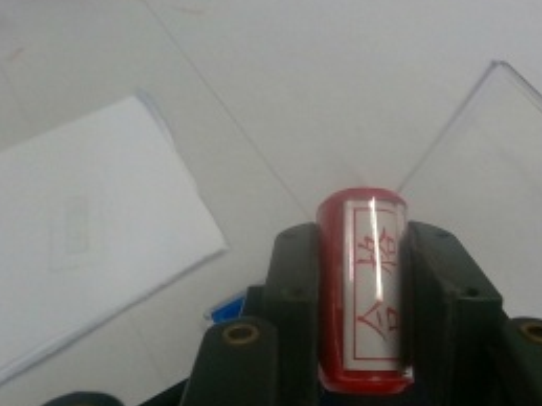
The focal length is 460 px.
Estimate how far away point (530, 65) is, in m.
0.274
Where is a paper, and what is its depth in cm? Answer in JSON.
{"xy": [28, 245], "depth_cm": 20.4}
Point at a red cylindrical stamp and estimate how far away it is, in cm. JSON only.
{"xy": [360, 216], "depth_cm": 9.5}
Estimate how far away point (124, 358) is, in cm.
18.6
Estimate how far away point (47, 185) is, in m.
0.218
